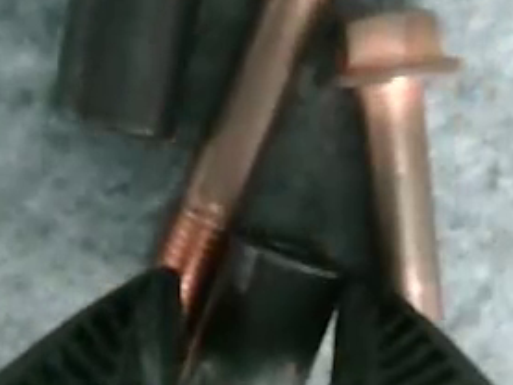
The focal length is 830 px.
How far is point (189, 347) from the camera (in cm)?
11.8
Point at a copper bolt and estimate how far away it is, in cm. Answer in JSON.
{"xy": [395, 54], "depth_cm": 11.0}
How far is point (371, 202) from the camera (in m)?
0.12
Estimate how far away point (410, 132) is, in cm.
11.5
